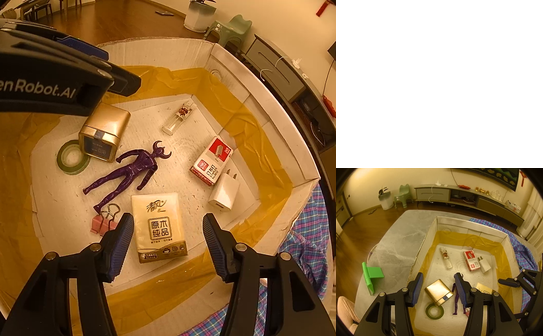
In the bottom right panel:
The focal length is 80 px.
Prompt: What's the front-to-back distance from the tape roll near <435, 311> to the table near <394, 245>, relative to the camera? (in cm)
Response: 12.1

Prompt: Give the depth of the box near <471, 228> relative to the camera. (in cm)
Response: 19.4

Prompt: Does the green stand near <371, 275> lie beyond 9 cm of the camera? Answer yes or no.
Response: Yes.

